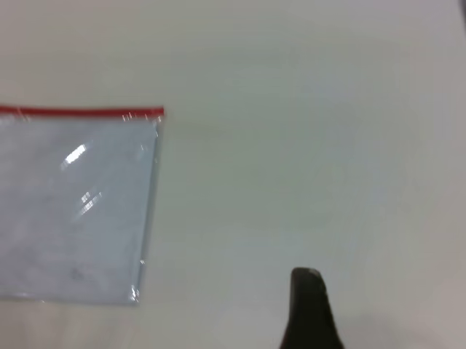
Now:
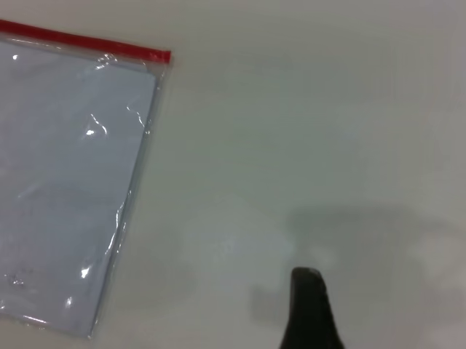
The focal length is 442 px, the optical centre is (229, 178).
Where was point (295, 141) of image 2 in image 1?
[280, 174]
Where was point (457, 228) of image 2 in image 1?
[400, 223]
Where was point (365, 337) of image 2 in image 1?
[346, 307]
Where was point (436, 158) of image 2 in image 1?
[379, 176]
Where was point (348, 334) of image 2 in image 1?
[333, 306]
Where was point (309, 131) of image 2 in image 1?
[289, 166]
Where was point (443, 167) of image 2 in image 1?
[384, 182]
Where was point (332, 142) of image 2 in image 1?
[305, 173]
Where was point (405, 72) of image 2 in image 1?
[350, 122]
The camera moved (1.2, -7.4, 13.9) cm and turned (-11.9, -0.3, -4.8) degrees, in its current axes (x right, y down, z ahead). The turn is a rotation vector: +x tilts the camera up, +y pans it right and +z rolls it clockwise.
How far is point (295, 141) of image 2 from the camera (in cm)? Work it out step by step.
Same point in image 1: (280, 174)
Lens distortion: small
Without the rotation = (280, 174) rotated by (11.9, 0.3, 4.8) degrees = (288, 85)
Disparity in y = 85 - 141 = -56 px
Pixels from centre = 85 - 178 = -93 px
Depth = (focal length * move down - pixels from centre * move ahead) / disparity = (442 * (-7.4) - (-93) * 13.9) / (-56) = (-3270.8 - (-1292.7)) / (-56) = -1978.1 / (-56) = 35.3 cm
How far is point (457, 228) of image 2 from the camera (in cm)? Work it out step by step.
Same point in image 1: (400, 223)
Lens distortion: small
Without the rotation = (400, 223) rotated by (11.9, 0.3, 4.8) degrees = (402, 145)
Disparity in y = 145 - 228 = -83 px
Pixels from centre = 145 - 178 = -33 px
Depth = (focal length * move down - pixels from centre * move ahead) / disparity = (442 * (-7.4) - (-33) * 13.9) / (-83) = (-3270.8 - (-458.7)) / (-83) = -2812.1 / (-83) = 33.9 cm
